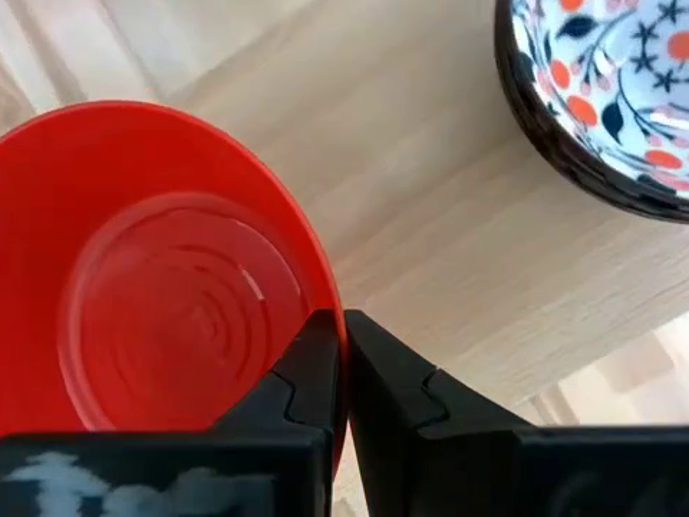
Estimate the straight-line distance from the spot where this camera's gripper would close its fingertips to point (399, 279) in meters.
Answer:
0.098

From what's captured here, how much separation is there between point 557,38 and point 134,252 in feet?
0.506

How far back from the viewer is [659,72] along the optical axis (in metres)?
0.163

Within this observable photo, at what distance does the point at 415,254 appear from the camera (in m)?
0.204

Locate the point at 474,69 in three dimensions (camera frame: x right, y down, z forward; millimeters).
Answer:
(54, -79, 201)

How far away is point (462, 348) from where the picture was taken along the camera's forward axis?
203mm

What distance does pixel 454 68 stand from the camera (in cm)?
20.1

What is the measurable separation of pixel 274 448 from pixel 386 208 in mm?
175

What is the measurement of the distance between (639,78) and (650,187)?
6.1 centimetres

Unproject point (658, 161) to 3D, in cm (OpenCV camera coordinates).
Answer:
(9.5, -2.9, 15.0)

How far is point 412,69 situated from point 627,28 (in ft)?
0.250

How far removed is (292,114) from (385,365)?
154 mm

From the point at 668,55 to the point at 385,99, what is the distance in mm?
98

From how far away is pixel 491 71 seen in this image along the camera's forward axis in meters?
0.200

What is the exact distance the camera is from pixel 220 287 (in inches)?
5.66

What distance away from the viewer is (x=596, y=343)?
201 millimetres

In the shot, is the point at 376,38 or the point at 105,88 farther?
the point at 105,88

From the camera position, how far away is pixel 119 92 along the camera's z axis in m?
0.359

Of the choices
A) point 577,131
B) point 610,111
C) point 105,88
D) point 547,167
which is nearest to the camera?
point 577,131

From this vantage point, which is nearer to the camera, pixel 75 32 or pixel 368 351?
pixel 368 351

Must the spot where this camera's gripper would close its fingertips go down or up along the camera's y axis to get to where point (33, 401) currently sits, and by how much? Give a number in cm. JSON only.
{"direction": "down", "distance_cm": 2.6}

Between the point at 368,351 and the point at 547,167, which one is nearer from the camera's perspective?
the point at 368,351

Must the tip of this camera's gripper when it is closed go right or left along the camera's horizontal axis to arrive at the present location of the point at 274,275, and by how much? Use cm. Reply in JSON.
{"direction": "left", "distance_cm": 2.2}

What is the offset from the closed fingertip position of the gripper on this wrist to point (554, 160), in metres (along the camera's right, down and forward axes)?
(0.060, -0.047, 0.032)

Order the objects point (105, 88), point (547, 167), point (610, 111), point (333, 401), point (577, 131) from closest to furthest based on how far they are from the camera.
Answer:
point (333, 401)
point (577, 131)
point (610, 111)
point (547, 167)
point (105, 88)

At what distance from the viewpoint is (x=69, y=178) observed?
0.422ft

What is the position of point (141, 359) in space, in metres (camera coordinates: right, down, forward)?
(-0.066, 0.033, 0.147)
